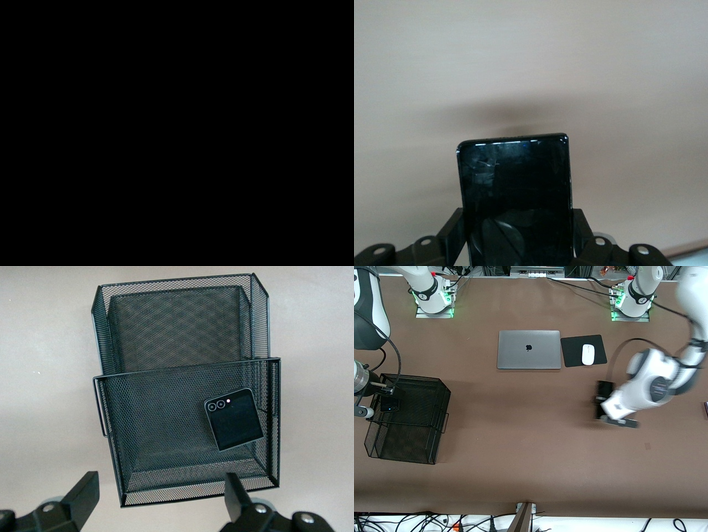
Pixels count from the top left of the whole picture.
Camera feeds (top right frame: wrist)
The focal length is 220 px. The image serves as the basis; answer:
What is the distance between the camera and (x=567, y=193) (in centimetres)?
13.8

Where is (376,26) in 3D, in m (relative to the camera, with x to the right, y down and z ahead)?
(-0.149, -0.103, 0.203)

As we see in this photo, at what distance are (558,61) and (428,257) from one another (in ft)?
0.692

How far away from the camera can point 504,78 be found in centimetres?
23.3

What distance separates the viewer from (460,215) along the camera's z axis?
0.142m

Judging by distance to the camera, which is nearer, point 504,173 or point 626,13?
point 504,173

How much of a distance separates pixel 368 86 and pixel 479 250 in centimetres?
19.5

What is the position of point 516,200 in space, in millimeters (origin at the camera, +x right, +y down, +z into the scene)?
(-11, 42, 138)

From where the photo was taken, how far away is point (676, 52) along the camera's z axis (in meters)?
0.256

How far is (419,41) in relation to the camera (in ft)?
0.694

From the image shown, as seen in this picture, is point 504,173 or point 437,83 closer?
point 504,173

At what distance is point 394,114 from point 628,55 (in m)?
0.270

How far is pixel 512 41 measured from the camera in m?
0.225

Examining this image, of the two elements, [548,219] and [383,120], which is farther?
[383,120]

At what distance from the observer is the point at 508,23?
0.220 metres

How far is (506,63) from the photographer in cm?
23.0

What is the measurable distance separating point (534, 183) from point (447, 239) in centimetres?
5.9
